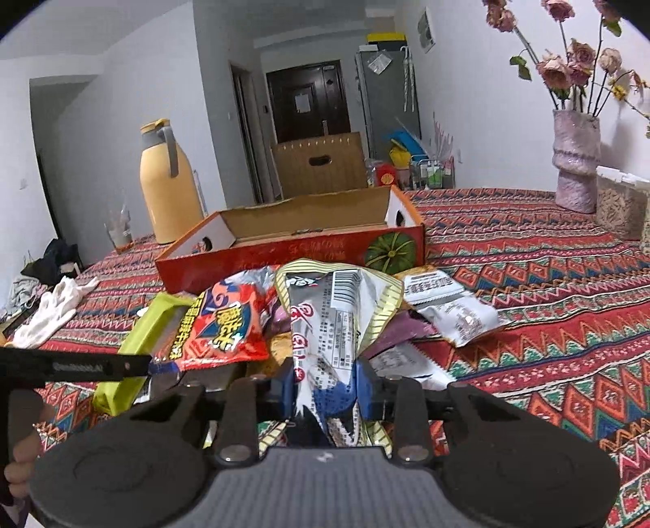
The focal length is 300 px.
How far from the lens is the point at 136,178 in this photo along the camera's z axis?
263.4 cm

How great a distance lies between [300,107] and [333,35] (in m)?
1.371

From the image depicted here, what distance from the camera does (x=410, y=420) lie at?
0.230 ft

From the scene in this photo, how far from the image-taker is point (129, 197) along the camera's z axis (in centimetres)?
275.1

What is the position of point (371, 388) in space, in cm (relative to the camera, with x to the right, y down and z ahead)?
(1.5, 3.2, 9.8)

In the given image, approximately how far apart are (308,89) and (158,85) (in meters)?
2.575

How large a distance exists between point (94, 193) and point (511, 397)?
160.21 inches

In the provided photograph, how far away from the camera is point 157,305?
0.263 meters

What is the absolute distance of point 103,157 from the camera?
2.479 metres

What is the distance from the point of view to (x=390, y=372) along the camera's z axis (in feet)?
0.668

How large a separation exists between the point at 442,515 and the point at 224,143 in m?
3.317

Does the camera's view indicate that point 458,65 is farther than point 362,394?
Yes

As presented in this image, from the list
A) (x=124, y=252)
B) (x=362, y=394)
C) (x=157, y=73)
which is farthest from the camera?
(x=157, y=73)

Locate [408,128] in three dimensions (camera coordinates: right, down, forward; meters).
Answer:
(0.840, -1.680, 2.672)

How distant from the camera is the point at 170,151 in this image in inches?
22.05

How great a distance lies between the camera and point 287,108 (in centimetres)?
414.4

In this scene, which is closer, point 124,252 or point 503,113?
point 124,252

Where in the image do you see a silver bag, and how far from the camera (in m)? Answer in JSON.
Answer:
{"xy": [337, 321], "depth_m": 0.145}

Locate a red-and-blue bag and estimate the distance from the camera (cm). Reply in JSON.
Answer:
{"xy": [228, 325], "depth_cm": 22.8}

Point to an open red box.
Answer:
(293, 252)
